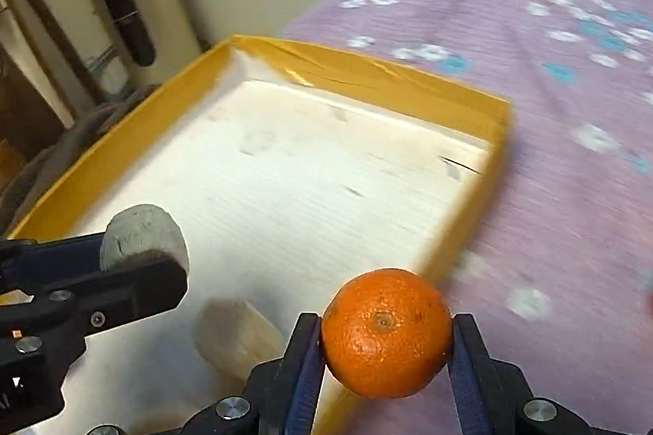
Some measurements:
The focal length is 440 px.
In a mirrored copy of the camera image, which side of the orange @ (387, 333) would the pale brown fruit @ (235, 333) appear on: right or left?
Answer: right
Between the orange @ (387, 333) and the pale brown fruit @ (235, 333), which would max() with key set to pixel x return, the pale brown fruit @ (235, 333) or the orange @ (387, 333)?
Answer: the orange
